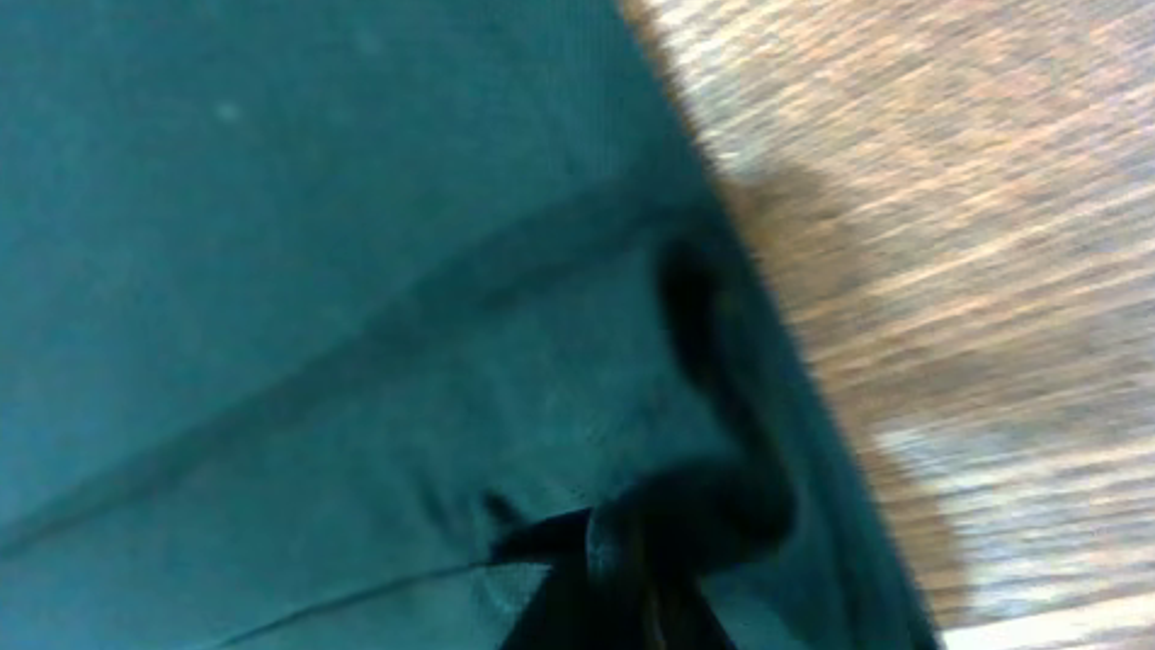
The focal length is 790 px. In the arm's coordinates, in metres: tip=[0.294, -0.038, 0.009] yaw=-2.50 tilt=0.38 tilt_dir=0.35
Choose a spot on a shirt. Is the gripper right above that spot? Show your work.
Shirt: pixel (212, 229)
Spot straight below the gripper: (668, 495)
Error right in the image ≈ -0.082 m
Error up in the image ≈ 0.032 m
Image right, in the arm's axes = (cos(yaw), sin(yaw)) = (cos(-2.50), sin(-2.50)) = (-0.801, -0.598)
Image up, in the arm's axes = (-sin(yaw), cos(yaw)) = (0.598, -0.801)
Move = error right * image right + error up * image up = -0.082 * (-0.801, -0.598) + 0.032 * (0.598, -0.801) = (0.085, 0.023) m
Goal = tip + move = (0.294, -0.038) + (0.085, 0.023) = (0.379, -0.015) m
Length of the move = sqrt(0.085^2 + 0.023^2) = 0.088 m
Lined up (within 0.02 m)? 0.088 >= 0.02, so no
